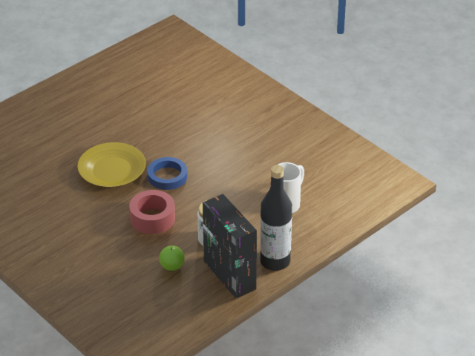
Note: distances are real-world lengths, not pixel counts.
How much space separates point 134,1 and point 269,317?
175.5 cm

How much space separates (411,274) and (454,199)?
38.7cm

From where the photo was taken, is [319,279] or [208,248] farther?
[319,279]

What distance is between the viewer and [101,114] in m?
3.878

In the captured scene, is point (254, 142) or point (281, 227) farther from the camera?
point (254, 142)

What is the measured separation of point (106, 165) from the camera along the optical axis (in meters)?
3.709

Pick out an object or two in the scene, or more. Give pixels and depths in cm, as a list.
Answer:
- box [229, 245]: 325.5 cm

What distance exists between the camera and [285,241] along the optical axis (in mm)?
3357

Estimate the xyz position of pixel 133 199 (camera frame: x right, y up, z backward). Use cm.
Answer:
(-26.8, -5.4, -354.1)

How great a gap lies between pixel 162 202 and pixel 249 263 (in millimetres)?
373

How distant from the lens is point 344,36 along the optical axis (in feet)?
17.143

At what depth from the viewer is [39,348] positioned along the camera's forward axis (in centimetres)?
404.8

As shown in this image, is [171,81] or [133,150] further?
[171,81]

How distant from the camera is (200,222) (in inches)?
134.87

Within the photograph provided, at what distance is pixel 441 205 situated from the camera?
4.515 meters

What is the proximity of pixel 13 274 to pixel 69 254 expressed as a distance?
149 millimetres

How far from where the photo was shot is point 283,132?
381.8cm

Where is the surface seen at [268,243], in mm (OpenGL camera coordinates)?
(75, -160, -3358)
